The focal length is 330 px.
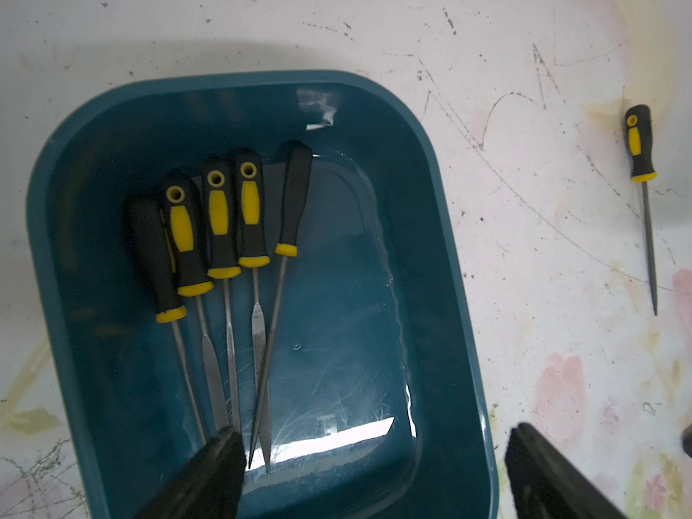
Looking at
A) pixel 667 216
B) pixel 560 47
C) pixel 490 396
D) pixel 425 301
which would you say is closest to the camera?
pixel 425 301

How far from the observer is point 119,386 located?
0.516 feet

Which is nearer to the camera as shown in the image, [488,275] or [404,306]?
[404,306]

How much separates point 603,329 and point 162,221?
337mm

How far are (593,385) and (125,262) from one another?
1.139 ft

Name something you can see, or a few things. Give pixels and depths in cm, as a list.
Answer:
- storage box [71,303]: 13.5 cm

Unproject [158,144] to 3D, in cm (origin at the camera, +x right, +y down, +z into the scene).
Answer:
(-9.0, -5.2, 16.9)

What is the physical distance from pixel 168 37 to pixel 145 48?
0.014 m

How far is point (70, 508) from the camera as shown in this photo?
0.183 m

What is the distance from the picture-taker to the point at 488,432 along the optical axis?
0.162m

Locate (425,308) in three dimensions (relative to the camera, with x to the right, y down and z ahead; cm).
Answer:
(4.8, 2.7, 19.1)

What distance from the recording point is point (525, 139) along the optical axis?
0.253 metres

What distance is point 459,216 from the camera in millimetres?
238

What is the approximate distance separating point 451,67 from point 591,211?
16.7cm

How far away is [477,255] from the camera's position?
24.0 cm

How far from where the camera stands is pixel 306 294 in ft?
0.688

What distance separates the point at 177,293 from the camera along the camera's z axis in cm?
18.5

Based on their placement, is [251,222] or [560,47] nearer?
[251,222]
